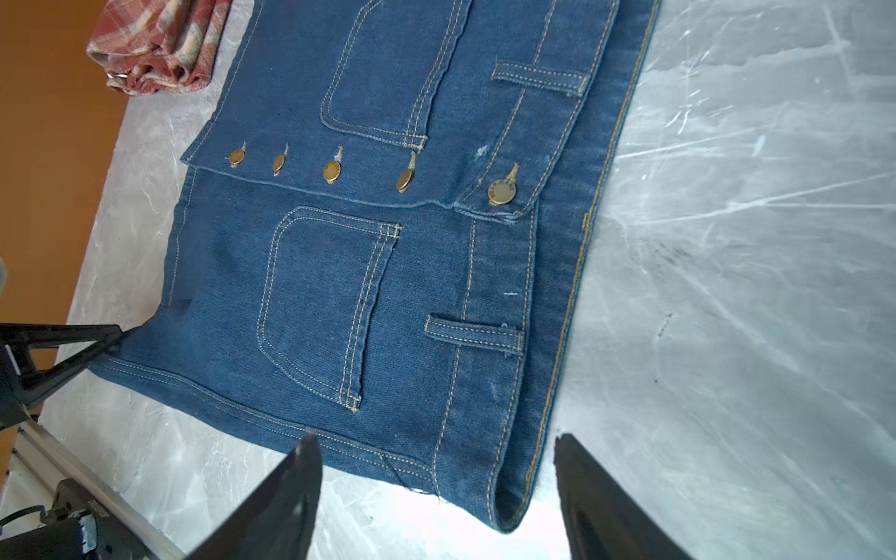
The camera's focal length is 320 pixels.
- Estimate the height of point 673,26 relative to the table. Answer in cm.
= 0.0
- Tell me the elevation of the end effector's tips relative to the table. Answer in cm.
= 10.3
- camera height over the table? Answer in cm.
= 19.5
